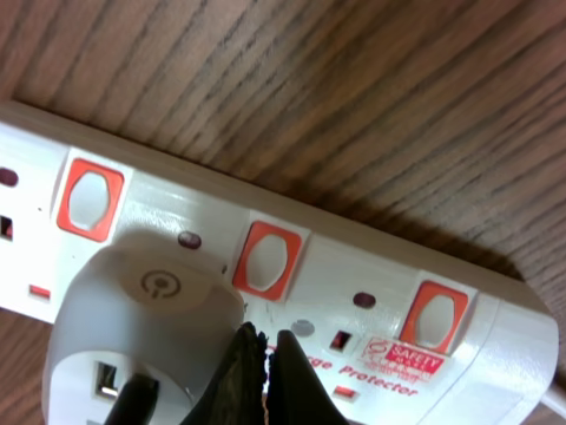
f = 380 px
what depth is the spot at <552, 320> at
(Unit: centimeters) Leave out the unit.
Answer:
12.1
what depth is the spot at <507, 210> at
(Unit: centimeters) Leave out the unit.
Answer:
12.7
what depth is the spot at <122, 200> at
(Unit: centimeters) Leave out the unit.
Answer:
11.0
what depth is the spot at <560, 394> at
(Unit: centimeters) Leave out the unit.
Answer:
14.8
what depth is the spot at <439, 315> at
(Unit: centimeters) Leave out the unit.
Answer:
11.9
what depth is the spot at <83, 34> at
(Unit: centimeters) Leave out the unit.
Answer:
11.2
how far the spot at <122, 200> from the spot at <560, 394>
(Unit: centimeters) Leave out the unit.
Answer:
17.4
